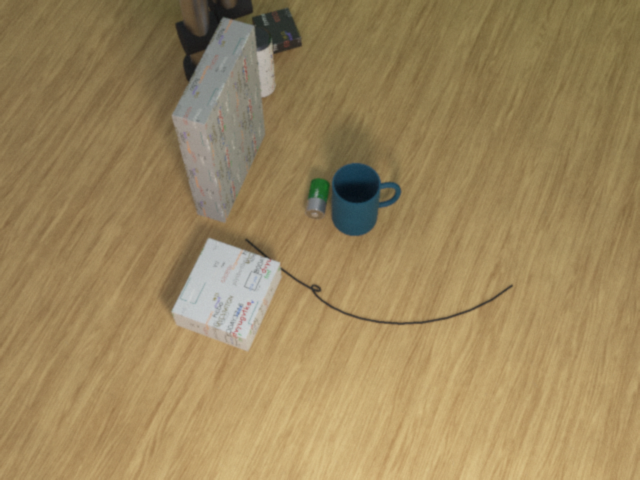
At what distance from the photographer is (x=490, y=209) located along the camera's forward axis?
145.3cm

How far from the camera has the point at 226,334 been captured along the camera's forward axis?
1.305m

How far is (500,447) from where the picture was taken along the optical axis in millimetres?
1267

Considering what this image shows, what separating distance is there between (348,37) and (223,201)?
44.5cm

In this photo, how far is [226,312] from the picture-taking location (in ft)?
4.292

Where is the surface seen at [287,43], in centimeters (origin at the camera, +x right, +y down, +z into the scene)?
(-6.0, -36.1, 159.5)

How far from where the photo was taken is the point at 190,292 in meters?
1.324

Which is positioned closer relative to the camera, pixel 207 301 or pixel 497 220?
pixel 207 301

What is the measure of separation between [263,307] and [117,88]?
526mm

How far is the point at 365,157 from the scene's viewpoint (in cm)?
150.2

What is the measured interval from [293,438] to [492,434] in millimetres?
293

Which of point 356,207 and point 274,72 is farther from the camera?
point 274,72

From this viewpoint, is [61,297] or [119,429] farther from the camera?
[61,297]

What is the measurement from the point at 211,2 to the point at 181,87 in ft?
0.545

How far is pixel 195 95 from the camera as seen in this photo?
121.8 cm

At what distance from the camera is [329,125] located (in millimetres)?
1534

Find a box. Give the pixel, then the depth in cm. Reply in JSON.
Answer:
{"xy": [227, 294], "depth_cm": 132.2}

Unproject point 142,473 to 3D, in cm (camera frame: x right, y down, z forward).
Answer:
(-25.6, 33.7, 125.1)
